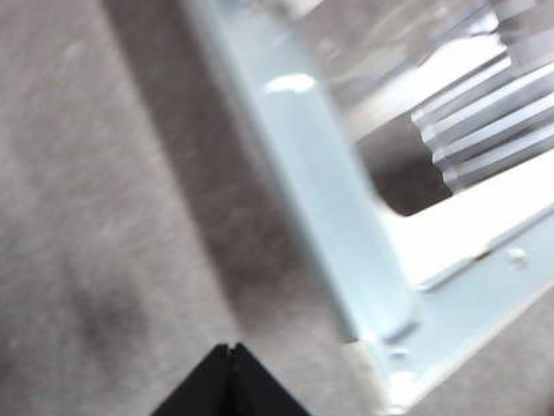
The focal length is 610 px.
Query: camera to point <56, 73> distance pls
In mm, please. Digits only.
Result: 182
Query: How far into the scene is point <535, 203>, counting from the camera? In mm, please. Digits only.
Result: 229
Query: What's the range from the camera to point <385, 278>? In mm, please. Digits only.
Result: 156
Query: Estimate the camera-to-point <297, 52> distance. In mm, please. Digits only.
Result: 166
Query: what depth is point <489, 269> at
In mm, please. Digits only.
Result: 191
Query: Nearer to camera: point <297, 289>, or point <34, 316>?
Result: point <34, 316>
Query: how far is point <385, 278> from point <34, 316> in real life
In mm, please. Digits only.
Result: 90
